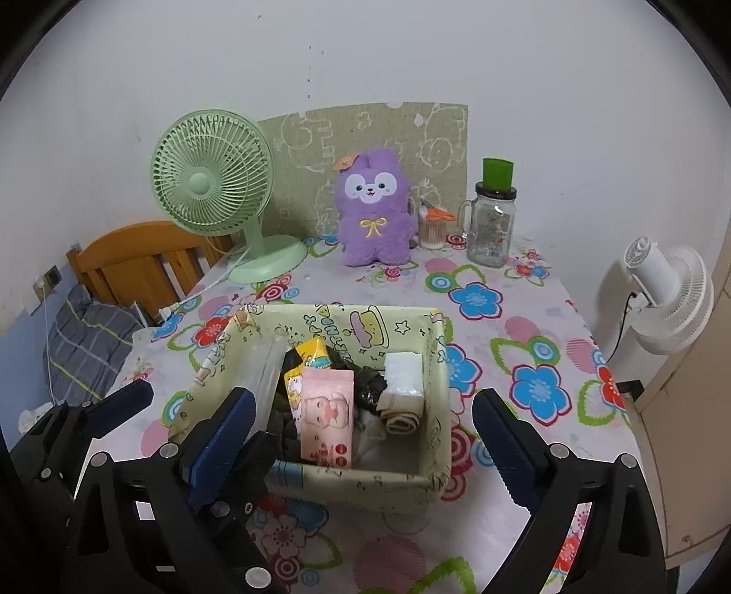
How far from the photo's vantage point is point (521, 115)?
0.380 m

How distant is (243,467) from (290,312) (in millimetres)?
183

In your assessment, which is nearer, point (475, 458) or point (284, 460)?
point (284, 460)

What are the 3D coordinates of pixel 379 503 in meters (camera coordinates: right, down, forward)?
(0.011, 0.129, 0.160)

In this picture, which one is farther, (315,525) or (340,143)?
(340,143)

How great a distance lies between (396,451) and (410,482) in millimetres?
98

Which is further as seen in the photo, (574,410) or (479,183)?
(479,183)

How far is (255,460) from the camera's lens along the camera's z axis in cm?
9.2

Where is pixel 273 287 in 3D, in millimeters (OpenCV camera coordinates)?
(-156, -44, 469)

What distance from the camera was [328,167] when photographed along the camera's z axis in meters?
0.515

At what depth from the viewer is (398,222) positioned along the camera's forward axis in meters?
0.456

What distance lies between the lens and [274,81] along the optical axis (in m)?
0.394

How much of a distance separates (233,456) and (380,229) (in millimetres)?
422

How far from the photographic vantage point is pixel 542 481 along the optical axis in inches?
2.30

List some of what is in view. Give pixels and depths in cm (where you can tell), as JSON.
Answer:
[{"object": "pink tissue pack", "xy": [326, 420], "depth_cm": 19.3}, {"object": "clear plastic pack", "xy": [265, 370]}, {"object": "purple plush", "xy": [372, 209], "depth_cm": 44.6}, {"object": "white pack", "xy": [401, 374], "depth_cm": 23.2}, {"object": "pale yellow fabric basket", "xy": [365, 484], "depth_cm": 13.2}]

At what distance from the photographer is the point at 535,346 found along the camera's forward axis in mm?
310

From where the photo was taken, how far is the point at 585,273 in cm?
56.1

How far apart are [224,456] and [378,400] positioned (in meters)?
0.156
